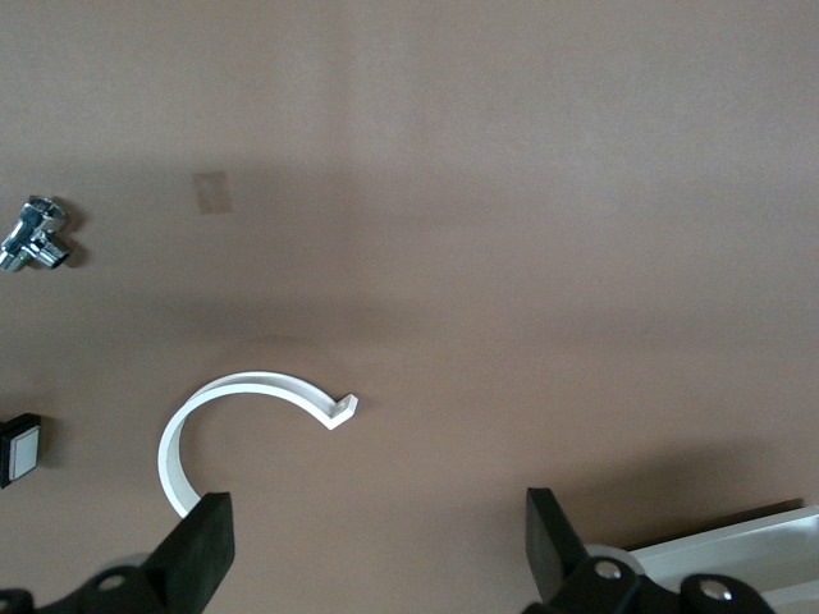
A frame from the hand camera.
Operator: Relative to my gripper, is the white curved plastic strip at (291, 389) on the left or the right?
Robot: left
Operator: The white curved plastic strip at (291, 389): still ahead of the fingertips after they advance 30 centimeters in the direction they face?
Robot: no
